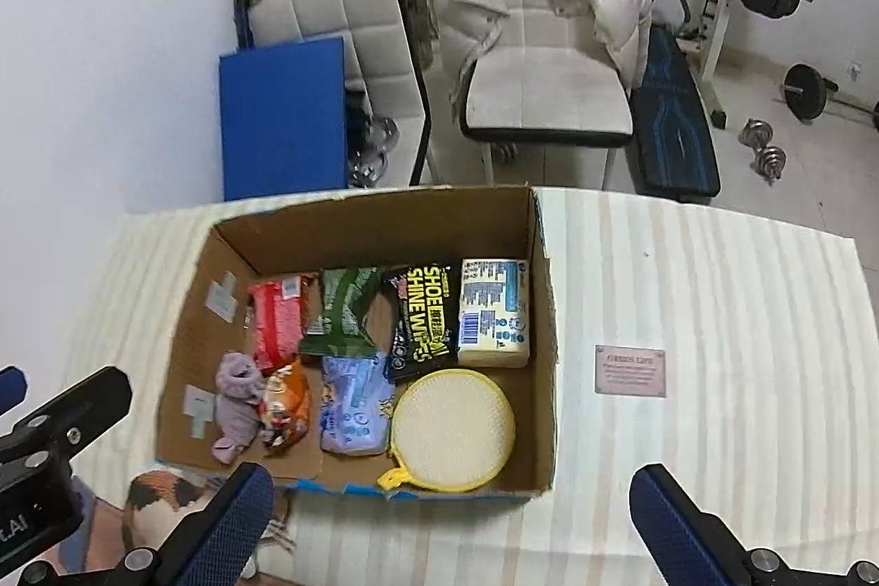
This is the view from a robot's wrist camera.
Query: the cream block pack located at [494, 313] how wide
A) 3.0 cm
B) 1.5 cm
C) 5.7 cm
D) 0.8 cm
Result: C
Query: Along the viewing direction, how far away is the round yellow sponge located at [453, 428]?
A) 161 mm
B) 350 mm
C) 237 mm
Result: B
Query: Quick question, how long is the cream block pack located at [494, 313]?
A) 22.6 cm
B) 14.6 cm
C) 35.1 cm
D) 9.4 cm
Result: D
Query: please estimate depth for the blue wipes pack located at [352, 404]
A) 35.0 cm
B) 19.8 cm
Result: A
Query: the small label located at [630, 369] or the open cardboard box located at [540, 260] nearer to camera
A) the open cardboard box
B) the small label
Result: A
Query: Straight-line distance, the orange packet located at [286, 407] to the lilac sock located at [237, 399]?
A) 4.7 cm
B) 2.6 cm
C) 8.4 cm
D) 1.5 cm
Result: A
